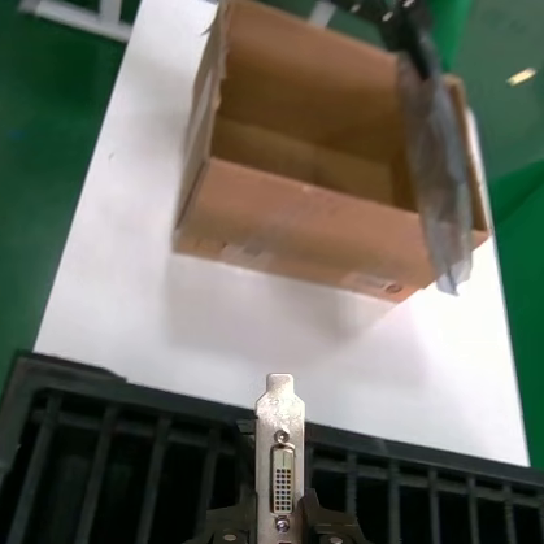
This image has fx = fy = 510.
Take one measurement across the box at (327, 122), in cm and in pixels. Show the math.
True span: about 28.5 cm
Opposite edges: (293, 275), (347, 37)
Apparent span = sqrt((347 - 293)^2 + (275 - 37)^2) = 244 px
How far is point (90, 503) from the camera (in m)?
0.32
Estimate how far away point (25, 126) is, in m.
1.42
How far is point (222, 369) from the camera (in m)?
0.55
